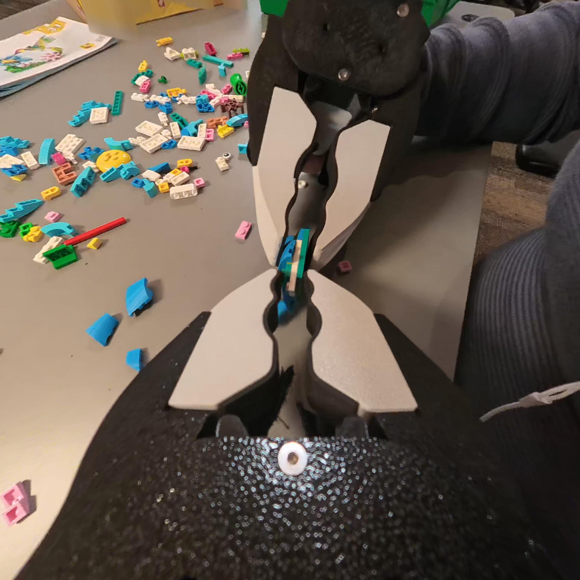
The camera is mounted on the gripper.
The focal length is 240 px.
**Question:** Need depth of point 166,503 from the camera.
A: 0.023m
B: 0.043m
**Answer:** B

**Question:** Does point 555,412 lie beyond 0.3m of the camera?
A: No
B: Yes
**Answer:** A

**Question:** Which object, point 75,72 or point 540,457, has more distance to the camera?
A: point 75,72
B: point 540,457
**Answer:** A

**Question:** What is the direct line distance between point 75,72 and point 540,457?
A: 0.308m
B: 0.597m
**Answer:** B

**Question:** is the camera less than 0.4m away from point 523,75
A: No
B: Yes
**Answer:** B

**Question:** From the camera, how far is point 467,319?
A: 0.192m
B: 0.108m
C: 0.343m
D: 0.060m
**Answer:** A

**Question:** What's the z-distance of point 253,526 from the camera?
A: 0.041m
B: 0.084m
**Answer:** A

